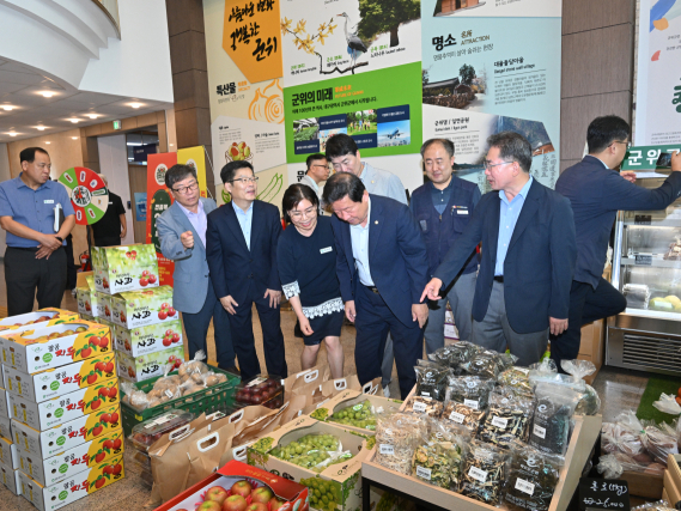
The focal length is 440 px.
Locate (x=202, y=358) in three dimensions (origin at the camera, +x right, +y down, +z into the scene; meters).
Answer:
(-0.97, 0.73, 3.12)

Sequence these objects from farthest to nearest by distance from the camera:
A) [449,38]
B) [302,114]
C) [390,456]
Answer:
[302,114], [449,38], [390,456]

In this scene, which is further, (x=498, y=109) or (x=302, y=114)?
(x=302, y=114)

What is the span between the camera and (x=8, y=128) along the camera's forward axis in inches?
364

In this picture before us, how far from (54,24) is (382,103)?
12.4 feet

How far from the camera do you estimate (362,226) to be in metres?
2.50

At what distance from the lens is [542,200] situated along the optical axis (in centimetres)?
212

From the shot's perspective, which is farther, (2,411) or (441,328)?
(441,328)

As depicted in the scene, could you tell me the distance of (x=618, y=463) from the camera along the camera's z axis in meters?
1.81

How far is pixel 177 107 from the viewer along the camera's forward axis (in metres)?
6.89

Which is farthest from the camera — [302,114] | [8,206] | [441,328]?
[302,114]

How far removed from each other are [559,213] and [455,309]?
3.68ft

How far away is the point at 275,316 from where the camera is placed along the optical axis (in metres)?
3.16

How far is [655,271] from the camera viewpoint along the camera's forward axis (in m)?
3.63

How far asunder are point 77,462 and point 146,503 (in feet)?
1.35

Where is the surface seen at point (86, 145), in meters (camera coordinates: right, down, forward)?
(-5.10, -2.22, 8.95)

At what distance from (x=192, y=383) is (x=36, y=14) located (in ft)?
14.9

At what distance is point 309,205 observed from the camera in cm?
260

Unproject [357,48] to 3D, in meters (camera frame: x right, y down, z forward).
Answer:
(0.20, -2.45, 5.18)

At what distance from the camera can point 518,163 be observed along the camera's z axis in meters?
2.11

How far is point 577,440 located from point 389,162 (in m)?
3.99

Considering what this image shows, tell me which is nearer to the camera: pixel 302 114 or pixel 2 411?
pixel 2 411

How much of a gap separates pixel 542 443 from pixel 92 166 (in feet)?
32.5
